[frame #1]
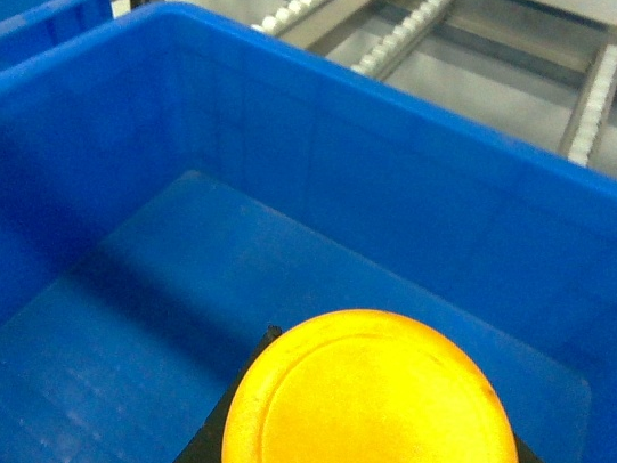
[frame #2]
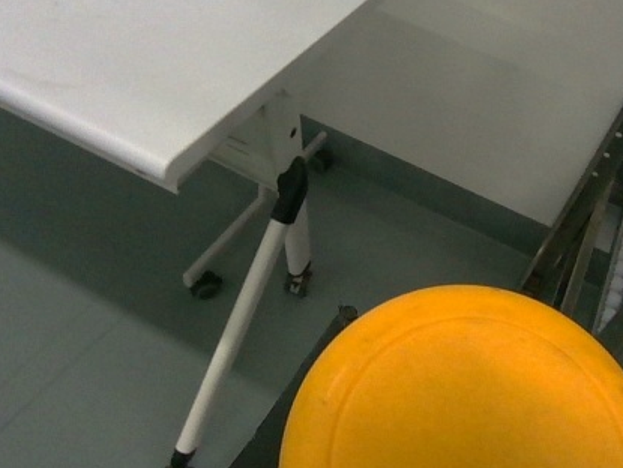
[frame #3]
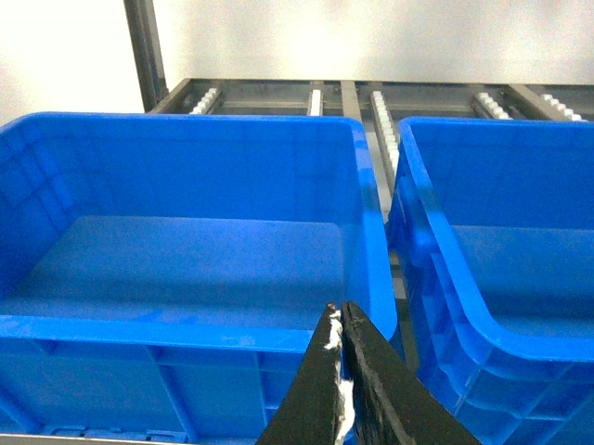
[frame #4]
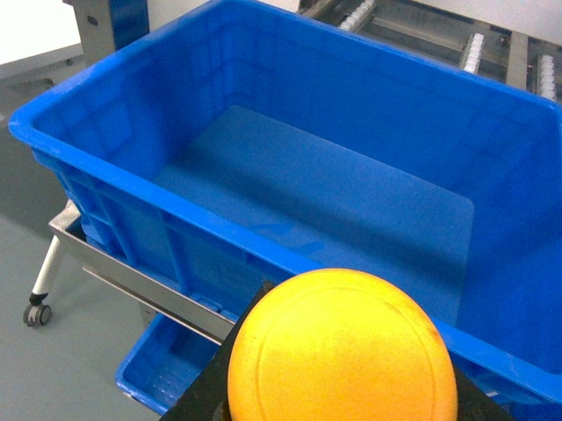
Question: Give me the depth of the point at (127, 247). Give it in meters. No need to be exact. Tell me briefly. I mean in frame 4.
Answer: It's 0.33 m away.

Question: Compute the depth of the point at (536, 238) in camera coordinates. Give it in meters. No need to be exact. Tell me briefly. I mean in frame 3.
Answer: 0.53 m, roughly.

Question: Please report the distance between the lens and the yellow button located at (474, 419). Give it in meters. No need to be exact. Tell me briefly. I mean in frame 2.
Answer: 0.06 m from the camera.

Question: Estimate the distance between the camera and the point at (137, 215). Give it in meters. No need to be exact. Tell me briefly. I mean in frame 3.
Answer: Roughly 0.55 m.

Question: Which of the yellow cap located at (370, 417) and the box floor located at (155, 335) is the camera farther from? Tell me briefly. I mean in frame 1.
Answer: The box floor is further away.

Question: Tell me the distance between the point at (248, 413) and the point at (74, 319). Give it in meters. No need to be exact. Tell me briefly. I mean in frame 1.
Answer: roughly 0.33 m

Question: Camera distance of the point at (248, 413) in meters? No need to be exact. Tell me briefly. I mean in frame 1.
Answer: The camera is 0.06 m from the point at (248, 413).

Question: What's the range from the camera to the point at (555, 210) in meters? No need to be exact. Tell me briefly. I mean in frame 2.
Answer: That's 1.34 m.

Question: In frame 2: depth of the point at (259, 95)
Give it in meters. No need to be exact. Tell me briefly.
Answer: That's 0.62 m.

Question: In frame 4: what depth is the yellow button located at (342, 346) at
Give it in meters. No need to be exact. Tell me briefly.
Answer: Somewhere near 0.06 m.

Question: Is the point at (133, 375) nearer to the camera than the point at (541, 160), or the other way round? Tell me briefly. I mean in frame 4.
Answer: Looks like the point at (541, 160).

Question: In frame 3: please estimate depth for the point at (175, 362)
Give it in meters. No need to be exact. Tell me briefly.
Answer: Somewhere near 0.22 m.

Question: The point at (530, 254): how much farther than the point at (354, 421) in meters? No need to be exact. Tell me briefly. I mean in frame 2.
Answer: About 1.39 m.

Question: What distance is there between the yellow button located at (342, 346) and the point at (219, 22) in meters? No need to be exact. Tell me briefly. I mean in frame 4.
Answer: About 0.47 m apart.

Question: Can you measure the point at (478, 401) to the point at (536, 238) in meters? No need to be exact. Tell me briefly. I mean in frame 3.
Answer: Roughly 0.36 m in a straight line.

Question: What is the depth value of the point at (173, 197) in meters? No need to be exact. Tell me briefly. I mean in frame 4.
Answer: Roughly 0.23 m from the viewpoint.

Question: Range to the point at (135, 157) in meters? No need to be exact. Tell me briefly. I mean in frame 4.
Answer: 0.40 m from the camera.

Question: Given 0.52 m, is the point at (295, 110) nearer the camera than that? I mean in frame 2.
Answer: No.

